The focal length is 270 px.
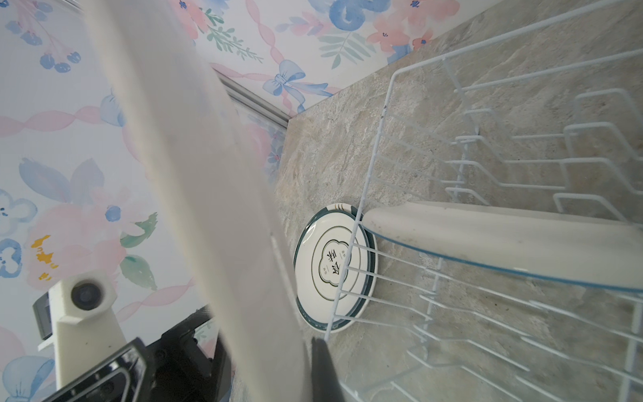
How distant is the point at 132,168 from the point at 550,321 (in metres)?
0.698

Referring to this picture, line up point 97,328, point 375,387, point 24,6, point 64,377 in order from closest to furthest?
point 64,377, point 97,328, point 375,387, point 24,6

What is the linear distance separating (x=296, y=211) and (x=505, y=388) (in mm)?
443

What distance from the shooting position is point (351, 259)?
0.435 meters

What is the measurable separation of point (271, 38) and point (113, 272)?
1.782 feet

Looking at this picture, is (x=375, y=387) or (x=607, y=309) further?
(x=375, y=387)

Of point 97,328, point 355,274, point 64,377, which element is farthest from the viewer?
point 355,274

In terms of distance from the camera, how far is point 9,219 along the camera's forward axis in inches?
16.38

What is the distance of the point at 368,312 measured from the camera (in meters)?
0.398

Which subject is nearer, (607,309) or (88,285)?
(88,285)

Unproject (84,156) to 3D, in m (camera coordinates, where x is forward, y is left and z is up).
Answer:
(0.495, 0.465, 0.083)

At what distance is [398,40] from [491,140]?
26.0 centimetres

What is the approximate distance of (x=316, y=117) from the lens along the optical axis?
0.666 metres

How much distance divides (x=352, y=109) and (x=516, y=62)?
28.3 centimetres

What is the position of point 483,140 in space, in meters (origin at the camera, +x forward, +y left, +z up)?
(0.340, -0.195, 0.068)

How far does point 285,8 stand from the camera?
18.75 inches

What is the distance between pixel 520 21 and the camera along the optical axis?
361 millimetres

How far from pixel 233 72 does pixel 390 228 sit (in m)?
0.636

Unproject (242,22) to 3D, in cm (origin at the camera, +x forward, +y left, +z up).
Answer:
(51.7, 15.7, 32.7)

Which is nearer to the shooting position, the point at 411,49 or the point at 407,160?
the point at 407,160

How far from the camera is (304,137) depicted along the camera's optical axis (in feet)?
2.249

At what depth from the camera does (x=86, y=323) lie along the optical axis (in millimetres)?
186

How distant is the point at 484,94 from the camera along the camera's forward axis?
36.8cm
